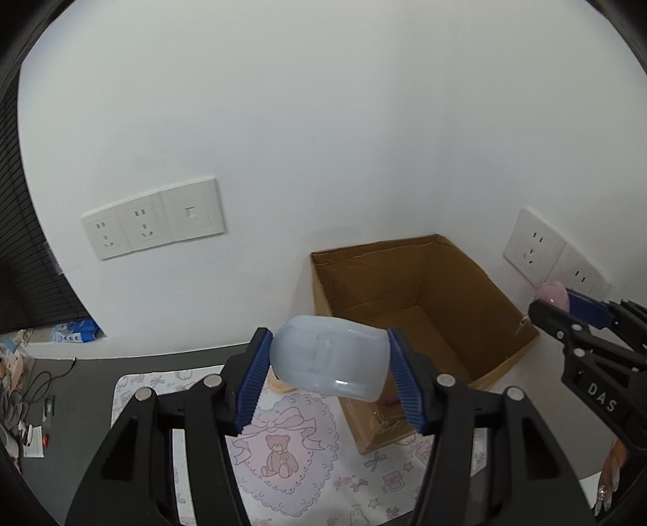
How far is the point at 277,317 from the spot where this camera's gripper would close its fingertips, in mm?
389

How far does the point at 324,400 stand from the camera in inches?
16.53

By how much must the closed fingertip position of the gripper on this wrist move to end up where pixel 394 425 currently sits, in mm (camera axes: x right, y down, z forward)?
(67, 128, 82)

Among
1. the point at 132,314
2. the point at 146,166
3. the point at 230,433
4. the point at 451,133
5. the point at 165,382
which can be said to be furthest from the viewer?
the point at 165,382

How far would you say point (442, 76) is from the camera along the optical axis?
274 mm

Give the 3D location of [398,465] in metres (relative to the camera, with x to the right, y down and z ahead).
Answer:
(0.117, 0.338, 0.313)

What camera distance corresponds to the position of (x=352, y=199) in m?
0.378

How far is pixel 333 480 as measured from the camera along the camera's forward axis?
11.68 inches

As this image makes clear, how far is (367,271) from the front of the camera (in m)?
0.474

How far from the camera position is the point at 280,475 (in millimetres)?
300

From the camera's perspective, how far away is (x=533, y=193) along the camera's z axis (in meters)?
0.242

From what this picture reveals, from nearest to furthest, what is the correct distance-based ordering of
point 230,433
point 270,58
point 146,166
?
point 230,433
point 270,58
point 146,166

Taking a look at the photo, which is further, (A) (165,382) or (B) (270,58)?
(A) (165,382)

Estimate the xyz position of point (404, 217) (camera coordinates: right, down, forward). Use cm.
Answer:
(13.5, -9.1, 42.9)

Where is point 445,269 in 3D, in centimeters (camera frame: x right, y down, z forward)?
(23.5, 0.4, 46.5)

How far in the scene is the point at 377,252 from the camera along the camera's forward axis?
45.4 centimetres

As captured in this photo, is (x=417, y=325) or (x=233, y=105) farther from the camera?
(x=417, y=325)

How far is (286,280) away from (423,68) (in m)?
0.427

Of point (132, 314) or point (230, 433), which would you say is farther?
point (132, 314)

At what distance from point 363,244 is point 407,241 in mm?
92

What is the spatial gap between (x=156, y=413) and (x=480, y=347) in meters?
0.488

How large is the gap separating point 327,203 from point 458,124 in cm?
26.7

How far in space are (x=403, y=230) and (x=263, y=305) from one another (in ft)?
0.990

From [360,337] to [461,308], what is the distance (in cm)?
41.4

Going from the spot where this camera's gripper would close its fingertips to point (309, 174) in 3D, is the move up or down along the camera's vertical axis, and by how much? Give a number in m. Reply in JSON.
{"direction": "up", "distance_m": 0.167}

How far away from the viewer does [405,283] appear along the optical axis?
0.529 m

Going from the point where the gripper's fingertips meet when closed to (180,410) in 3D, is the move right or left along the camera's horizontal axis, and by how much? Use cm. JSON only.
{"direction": "left", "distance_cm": 4.7}
